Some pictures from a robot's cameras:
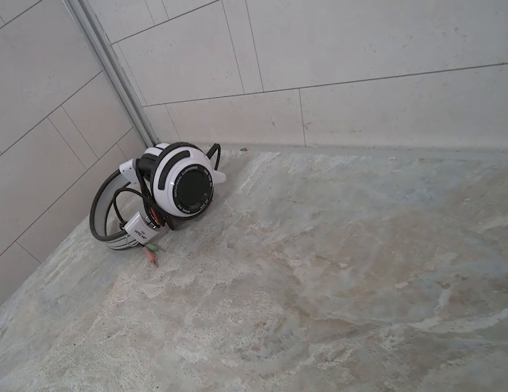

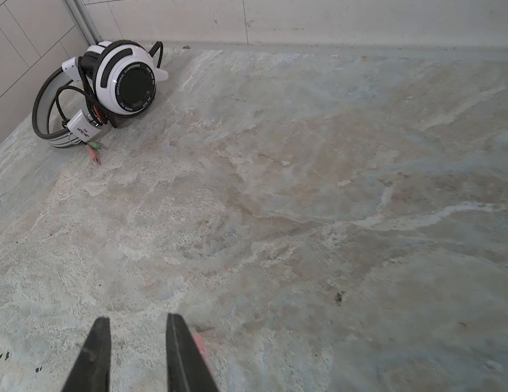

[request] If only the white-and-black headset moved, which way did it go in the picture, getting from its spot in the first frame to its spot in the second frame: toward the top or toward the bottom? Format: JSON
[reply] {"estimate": "toward the top"}
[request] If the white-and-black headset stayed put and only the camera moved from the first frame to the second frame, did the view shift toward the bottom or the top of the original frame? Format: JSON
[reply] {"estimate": "the bottom"}
